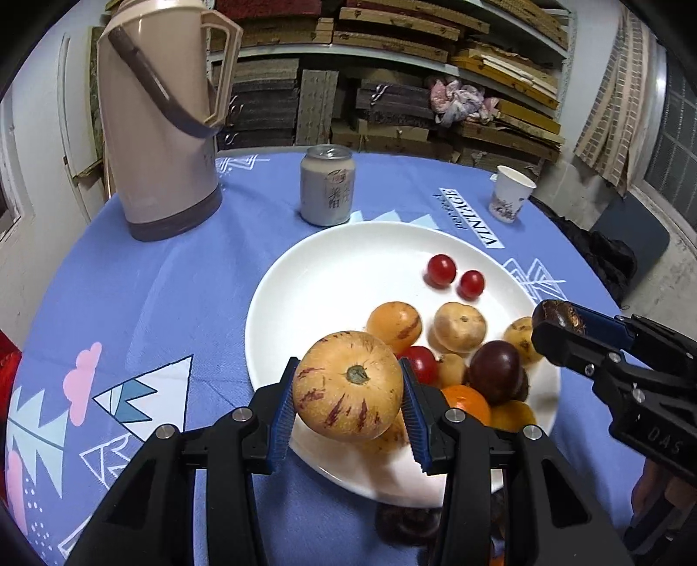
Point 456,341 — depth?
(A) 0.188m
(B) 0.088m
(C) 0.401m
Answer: (A) 0.188m
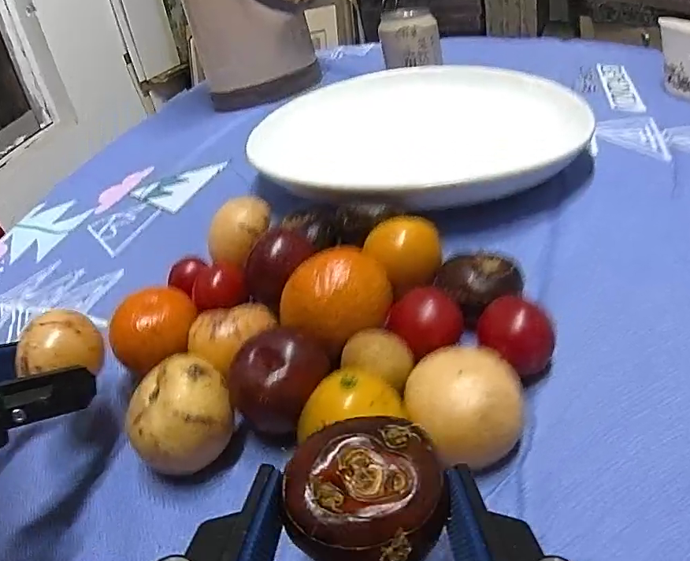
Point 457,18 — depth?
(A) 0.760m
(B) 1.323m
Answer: (B) 1.323m
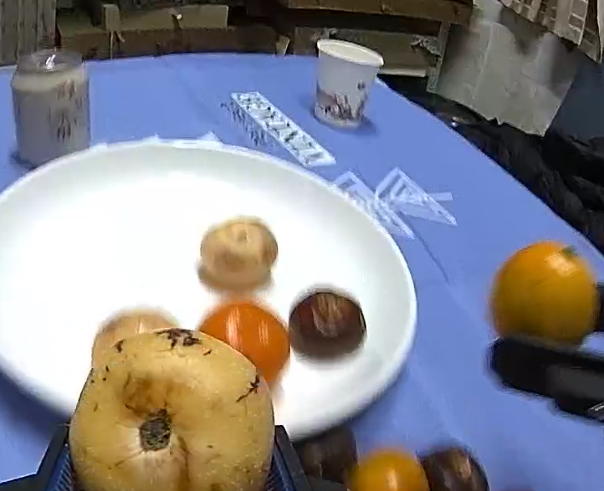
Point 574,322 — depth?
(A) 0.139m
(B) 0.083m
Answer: (A) 0.139m
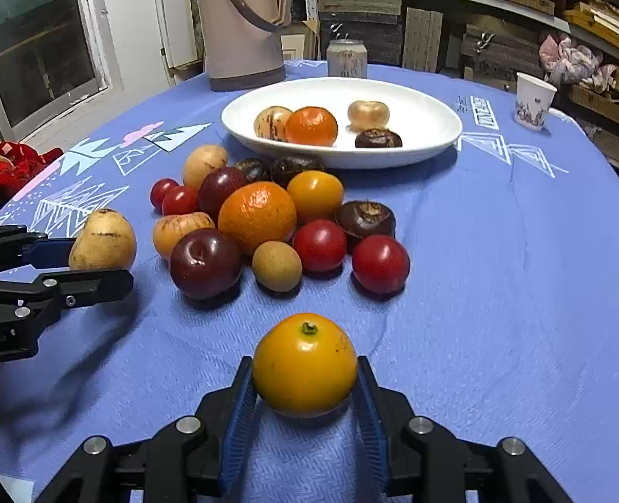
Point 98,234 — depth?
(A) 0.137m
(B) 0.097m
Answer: (A) 0.137m
